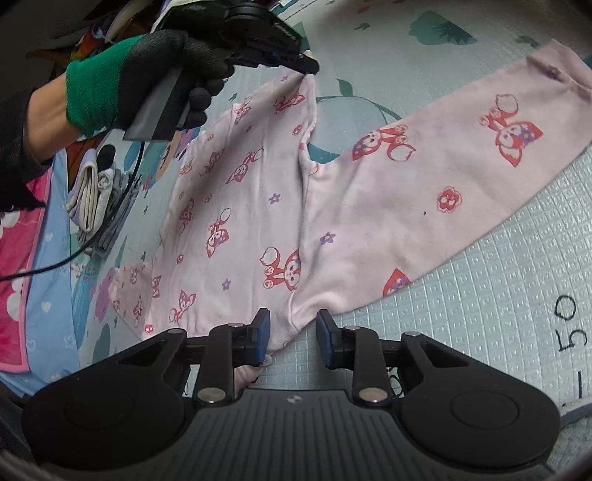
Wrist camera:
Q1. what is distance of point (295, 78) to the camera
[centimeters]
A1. 30.3 centimetres

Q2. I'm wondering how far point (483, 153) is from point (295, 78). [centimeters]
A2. 26.4 centimetres

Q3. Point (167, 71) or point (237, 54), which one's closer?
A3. Point (167, 71)

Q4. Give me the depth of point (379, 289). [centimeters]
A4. 14.5 centimetres

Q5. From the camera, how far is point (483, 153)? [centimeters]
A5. 12.6 centimetres

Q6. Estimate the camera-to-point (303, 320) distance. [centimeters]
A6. 16.8 centimetres

